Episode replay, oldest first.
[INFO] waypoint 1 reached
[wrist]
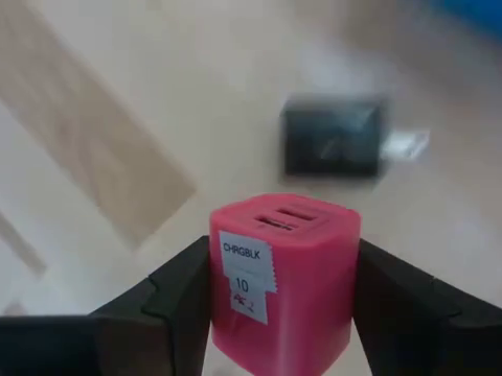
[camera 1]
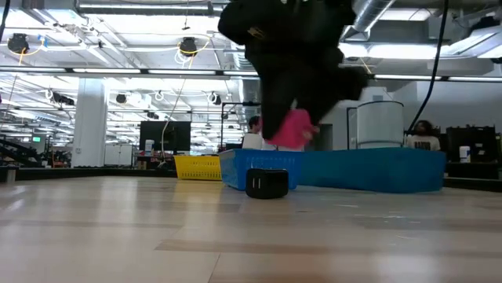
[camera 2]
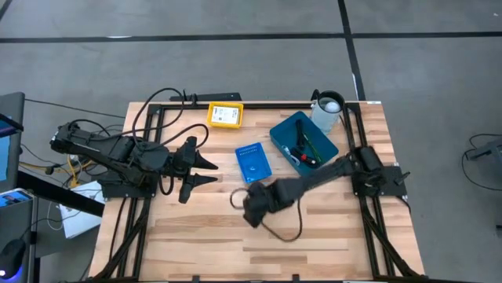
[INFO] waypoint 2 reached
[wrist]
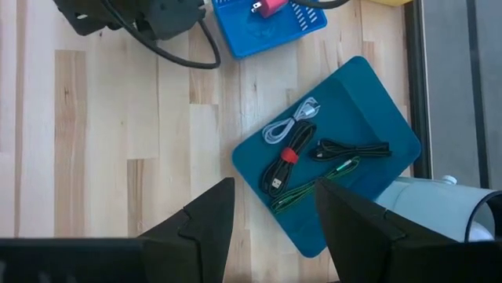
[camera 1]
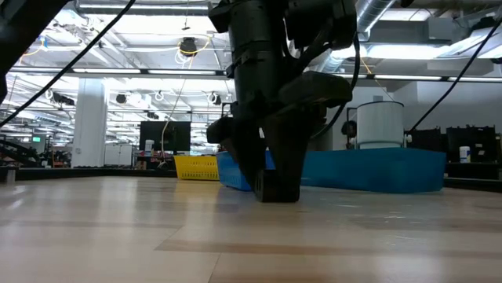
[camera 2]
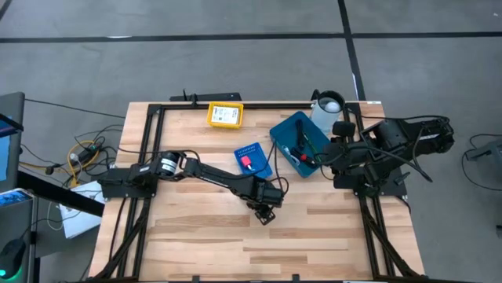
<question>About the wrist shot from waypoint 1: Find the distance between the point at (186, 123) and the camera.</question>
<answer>0.165m</answer>
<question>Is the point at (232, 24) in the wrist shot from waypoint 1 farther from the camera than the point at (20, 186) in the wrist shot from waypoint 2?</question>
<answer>No</answer>
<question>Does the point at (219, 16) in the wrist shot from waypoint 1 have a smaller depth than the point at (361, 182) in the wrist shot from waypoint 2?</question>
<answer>Yes</answer>
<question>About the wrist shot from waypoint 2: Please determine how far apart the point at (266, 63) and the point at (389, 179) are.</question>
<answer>0.262m</answer>
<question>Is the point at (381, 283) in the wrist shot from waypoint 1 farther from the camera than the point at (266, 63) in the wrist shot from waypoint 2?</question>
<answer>No</answer>
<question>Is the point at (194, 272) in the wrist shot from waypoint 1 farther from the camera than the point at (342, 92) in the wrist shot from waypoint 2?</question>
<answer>No</answer>
